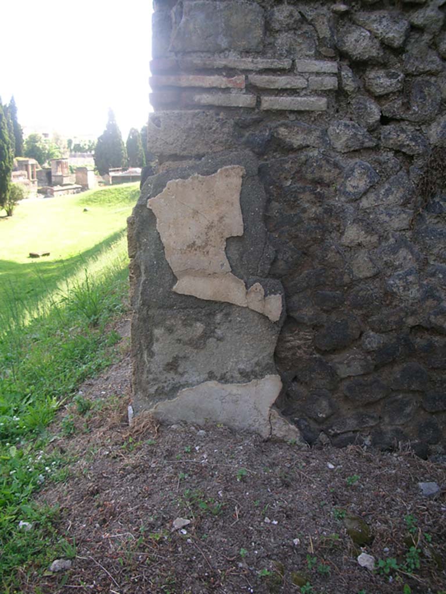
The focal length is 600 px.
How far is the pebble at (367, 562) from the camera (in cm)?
170.8
